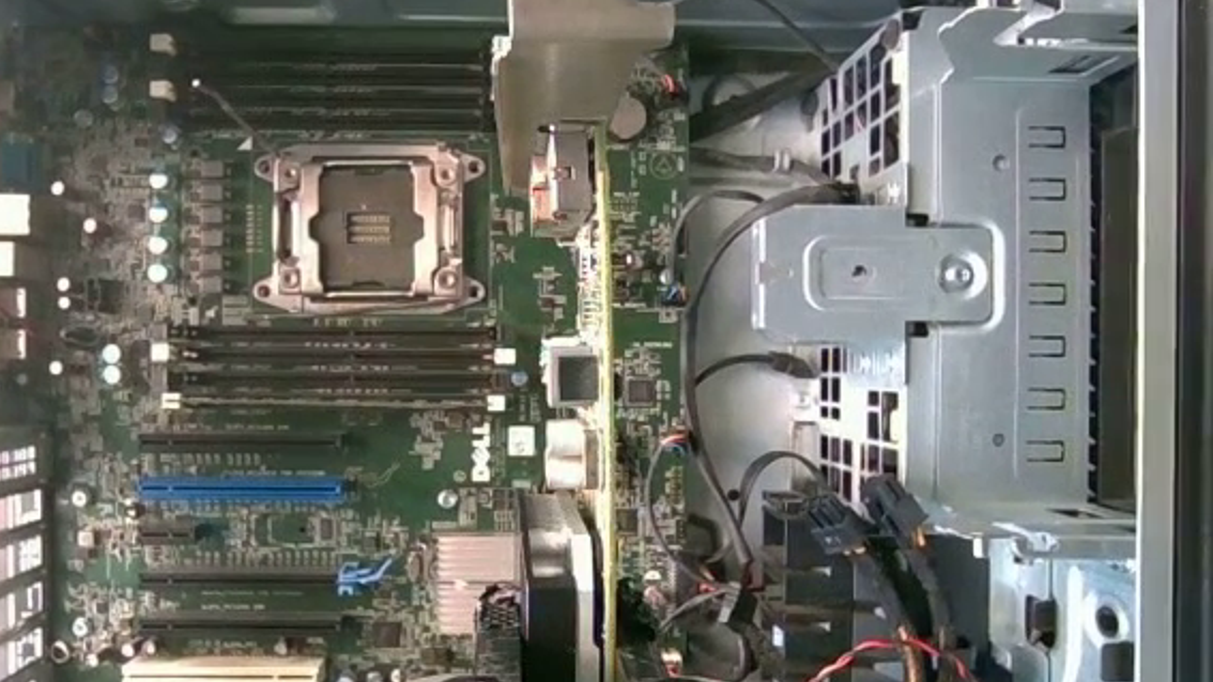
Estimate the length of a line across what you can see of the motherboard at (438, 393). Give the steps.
Real span ≈ 28.3 cm
Edge pixels: (48, 393), (679, 393)
Span in the image = 679 - 48 = 631 px
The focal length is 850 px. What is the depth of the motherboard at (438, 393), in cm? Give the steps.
Depth = focal length * real span / span in the image = 850 * 28.3 / 631 = 38.1 cm
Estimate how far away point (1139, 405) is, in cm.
23.6
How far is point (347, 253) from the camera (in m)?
0.374
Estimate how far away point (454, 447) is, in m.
0.378
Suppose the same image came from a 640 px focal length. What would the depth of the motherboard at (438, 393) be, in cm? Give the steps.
Depth = focal length * real span / span in the image = 640 * 28.3 / 631 = 28.7 cm
